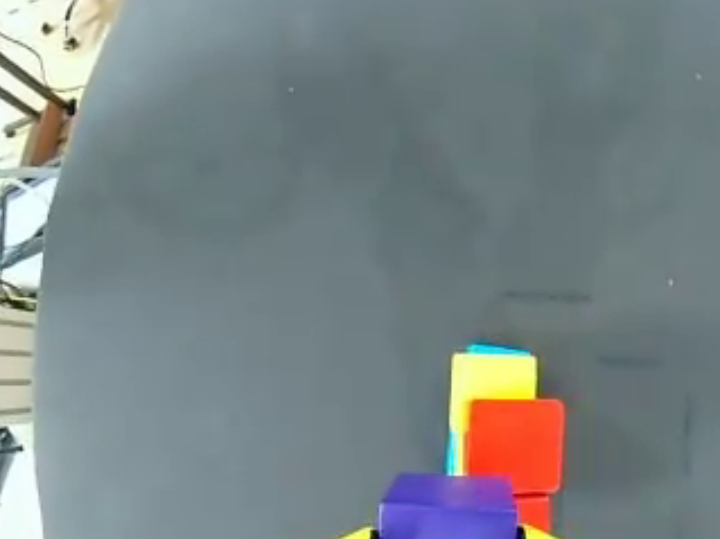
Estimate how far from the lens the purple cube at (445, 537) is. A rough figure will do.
The camera is 0.09 meters from the purple cube at (445, 537).
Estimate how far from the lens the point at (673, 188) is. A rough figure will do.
The camera is 0.25 meters from the point at (673, 188).
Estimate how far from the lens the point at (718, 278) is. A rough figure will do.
The camera is 0.23 meters from the point at (718, 278).
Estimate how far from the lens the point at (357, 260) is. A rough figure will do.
The camera is 0.27 meters from the point at (357, 260).
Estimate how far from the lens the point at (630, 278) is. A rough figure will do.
The camera is 0.24 meters from the point at (630, 278).
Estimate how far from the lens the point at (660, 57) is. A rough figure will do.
The camera is 0.27 meters from the point at (660, 57).
